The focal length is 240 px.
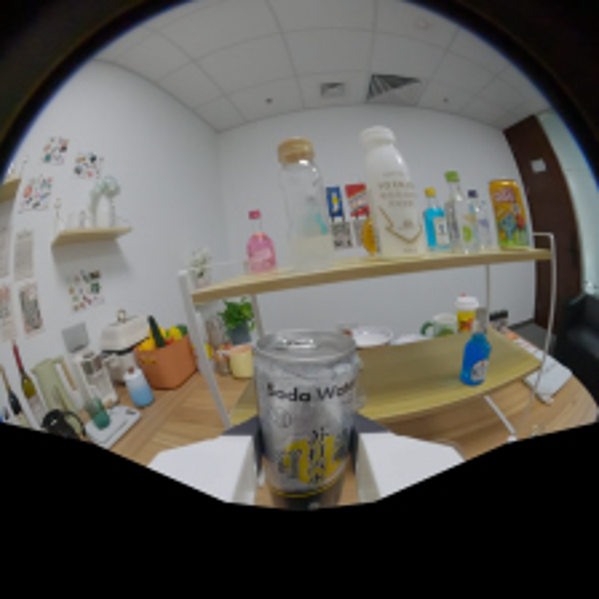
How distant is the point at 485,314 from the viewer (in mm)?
213

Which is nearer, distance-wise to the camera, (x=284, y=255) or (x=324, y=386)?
(x=324, y=386)

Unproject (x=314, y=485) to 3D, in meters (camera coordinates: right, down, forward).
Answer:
(0.007, 0.095, 0.092)

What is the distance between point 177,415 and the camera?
50.5 cm

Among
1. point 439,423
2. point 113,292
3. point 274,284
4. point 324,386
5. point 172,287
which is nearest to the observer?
point 324,386

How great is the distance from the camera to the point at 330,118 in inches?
67.15

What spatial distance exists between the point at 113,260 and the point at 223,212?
1385 millimetres

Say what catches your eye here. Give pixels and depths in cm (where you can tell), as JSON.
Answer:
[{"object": "silver soda water can", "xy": [306, 413]}, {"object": "two-tier wooden shelf", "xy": [375, 274], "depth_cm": 19.6}]

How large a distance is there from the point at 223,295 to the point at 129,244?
3.420ft

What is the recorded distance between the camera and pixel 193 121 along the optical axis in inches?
54.28

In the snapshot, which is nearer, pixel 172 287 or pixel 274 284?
pixel 274 284

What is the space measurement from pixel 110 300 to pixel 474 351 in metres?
1.163

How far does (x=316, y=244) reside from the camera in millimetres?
217

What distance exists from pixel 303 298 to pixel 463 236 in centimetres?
191.3

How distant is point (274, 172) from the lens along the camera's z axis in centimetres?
189.1

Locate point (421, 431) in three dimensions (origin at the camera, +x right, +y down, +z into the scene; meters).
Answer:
(0.230, 0.248, 0.347)

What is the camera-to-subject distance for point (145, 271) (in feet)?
3.314

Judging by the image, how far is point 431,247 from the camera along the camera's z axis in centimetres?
30.1
